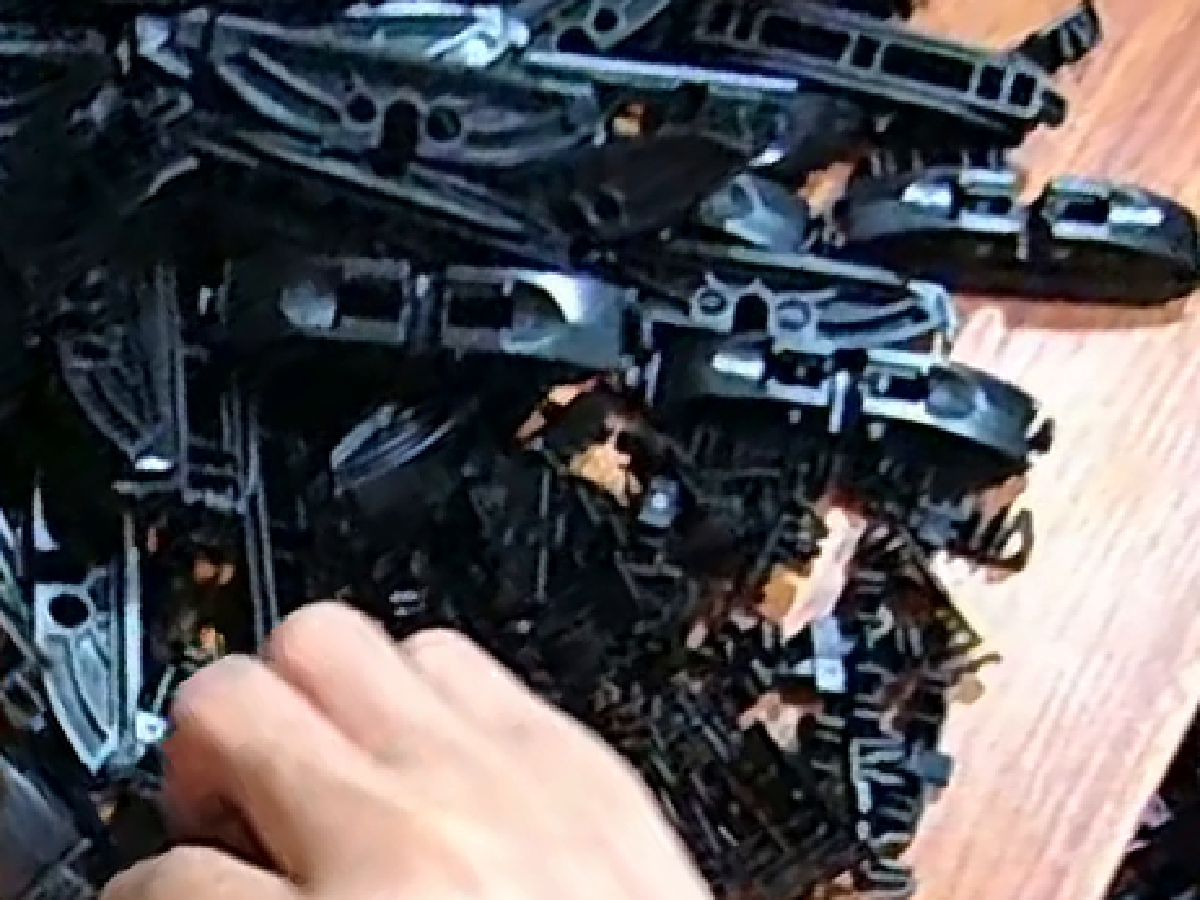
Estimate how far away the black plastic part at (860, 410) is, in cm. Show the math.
Edges: (670, 367), (1053, 429)
True size ≈ 7.6 cm
Size in pixels = √((1053 − 670)² + (429 − 367)²) = 388 px
Focal length ≈ 1610 px
Distance = focal length × true size ÷ size in pixels = 1610 × 7.6 ÷ 388 = 31.5 cm
